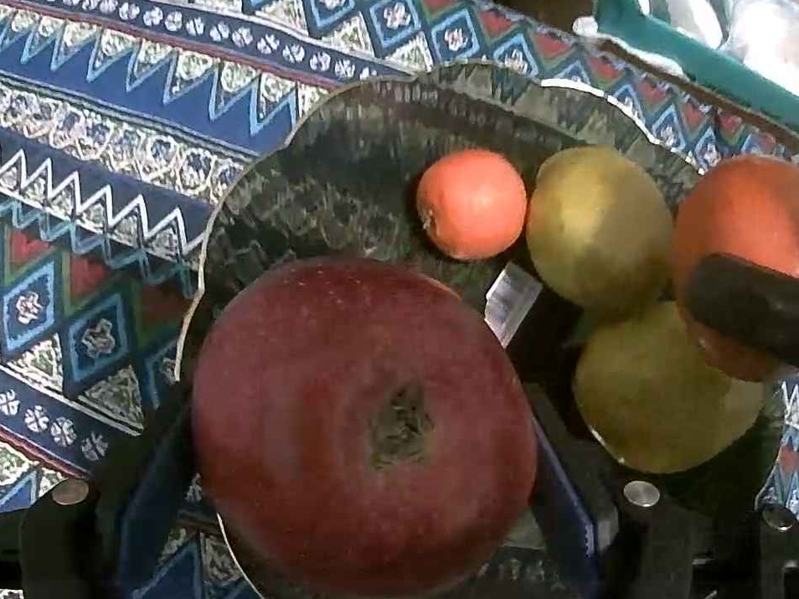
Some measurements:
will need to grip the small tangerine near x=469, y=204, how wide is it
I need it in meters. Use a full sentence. The real width of the small tangerine near x=469, y=204 is roughly 0.045 m.
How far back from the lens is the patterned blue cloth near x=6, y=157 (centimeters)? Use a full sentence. The depth of the patterned blue cloth near x=6, y=157 is 20.6 cm.
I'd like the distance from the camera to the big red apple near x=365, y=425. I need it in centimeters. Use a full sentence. The depth of the big red apple near x=365, y=425 is 7.4 cm.
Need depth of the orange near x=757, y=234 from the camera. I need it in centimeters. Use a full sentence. The distance from the camera to the orange near x=757, y=234 is 9.6 cm.
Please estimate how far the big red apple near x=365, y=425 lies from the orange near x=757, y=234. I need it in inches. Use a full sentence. The distance separating the big red apple near x=365, y=425 and the orange near x=757, y=234 is roughly 4.1 in.
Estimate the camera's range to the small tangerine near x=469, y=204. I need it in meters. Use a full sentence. The small tangerine near x=469, y=204 is at a depth of 0.192 m.
